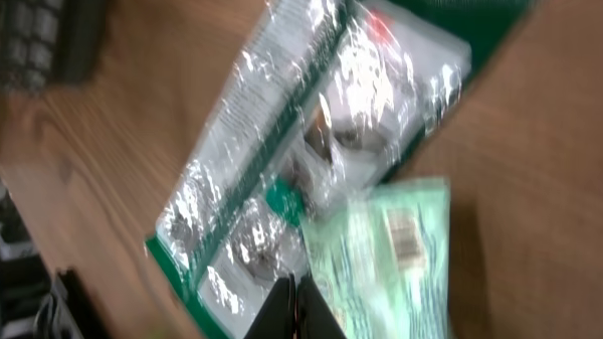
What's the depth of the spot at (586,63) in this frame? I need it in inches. 5.3 inches
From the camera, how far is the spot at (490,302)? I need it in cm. 15.3 centimeters
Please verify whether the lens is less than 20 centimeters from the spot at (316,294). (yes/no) yes
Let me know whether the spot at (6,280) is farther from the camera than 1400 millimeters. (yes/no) yes
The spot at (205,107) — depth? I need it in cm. 27.1 centimeters
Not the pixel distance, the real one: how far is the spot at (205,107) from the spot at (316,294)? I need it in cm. 22.5 centimeters
